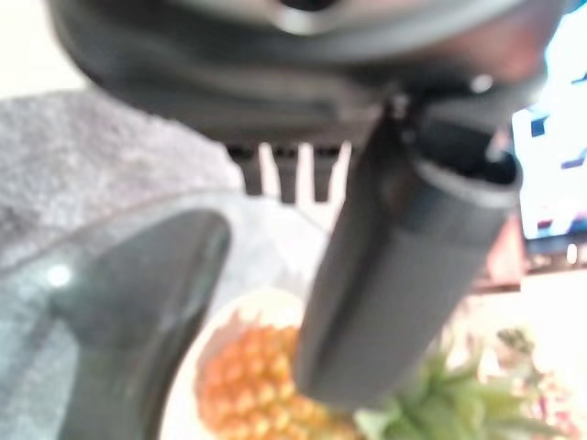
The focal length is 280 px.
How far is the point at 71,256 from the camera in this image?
16.3 centimetres

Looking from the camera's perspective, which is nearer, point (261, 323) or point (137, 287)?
point (137, 287)

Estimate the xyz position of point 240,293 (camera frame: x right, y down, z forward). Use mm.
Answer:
(-62, 58, 257)

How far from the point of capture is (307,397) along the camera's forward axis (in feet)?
0.266

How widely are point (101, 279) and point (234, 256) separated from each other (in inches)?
4.24

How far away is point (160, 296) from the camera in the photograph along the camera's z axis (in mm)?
197

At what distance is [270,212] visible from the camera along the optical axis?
0.314 metres

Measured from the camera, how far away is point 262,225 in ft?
0.989

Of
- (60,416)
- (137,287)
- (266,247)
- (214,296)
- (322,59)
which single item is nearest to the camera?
(322,59)

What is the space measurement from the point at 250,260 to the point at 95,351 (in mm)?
141

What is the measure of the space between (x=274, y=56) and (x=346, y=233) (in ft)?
0.116

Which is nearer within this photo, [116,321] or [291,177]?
[291,177]

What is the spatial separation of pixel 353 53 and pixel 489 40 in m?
0.020

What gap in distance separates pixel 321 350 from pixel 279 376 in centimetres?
11.7

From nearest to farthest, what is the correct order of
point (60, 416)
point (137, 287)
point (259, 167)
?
point (259, 167) < point (60, 416) < point (137, 287)

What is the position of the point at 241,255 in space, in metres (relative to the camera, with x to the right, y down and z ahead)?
(-0.064, 0.023, 0.269)

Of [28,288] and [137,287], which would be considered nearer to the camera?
[28,288]

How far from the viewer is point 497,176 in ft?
0.167

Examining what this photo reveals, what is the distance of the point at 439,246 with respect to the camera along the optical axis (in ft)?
0.163

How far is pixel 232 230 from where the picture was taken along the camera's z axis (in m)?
0.266

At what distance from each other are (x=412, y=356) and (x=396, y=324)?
0.46 inches

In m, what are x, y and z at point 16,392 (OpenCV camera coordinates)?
(-0.141, 0.078, 0.129)

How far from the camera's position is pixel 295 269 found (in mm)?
334
